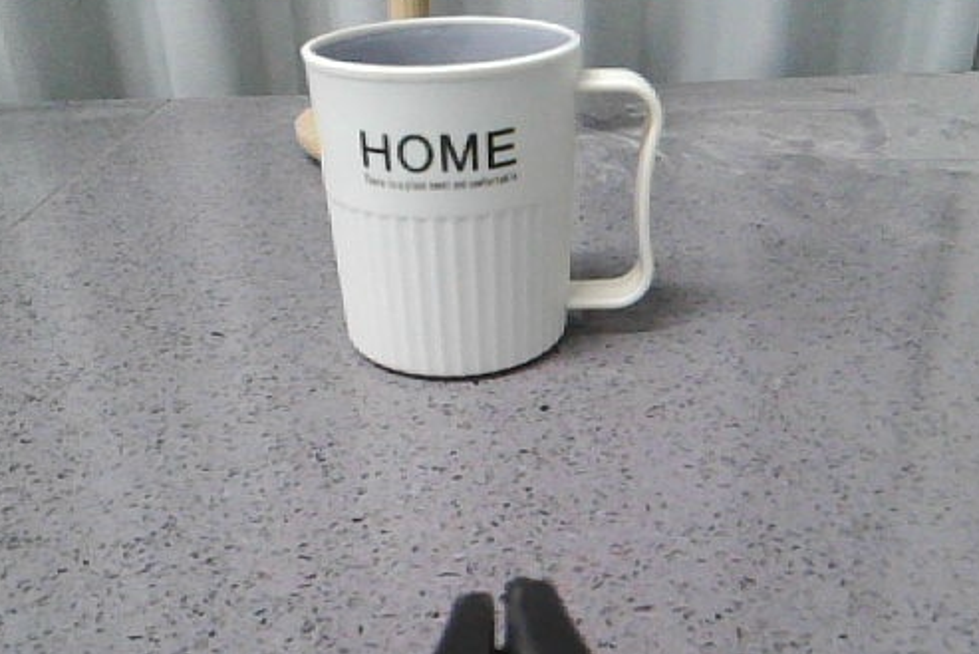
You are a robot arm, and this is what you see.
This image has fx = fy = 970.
0.2 m: is the cup wider than that? no
